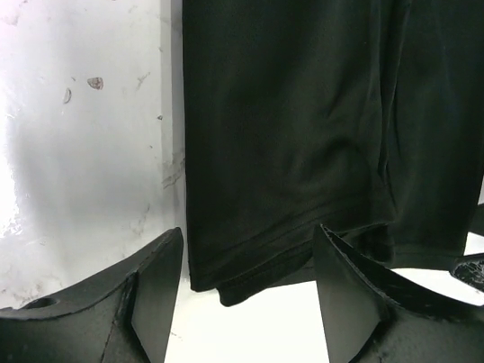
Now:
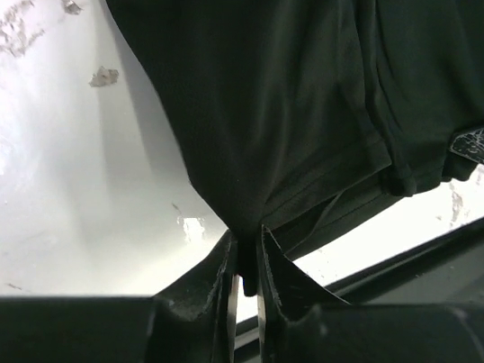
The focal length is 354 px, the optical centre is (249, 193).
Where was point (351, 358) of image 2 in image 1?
on the gripper
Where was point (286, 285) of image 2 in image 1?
on the gripper
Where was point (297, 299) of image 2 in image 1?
on the gripper
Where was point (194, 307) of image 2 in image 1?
on the gripper
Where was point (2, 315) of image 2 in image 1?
on the gripper
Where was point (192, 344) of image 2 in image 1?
on the gripper
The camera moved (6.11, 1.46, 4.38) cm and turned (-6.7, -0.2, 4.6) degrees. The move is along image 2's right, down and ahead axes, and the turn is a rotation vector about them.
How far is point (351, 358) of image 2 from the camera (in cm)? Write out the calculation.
In image 1: it moves with the camera, so can't triangulate
Depth by eye ≈ 3.1 cm
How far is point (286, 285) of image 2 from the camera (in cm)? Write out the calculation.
In image 1: it moves with the camera, so can't triangulate
Depth by eye ≈ 8.7 cm
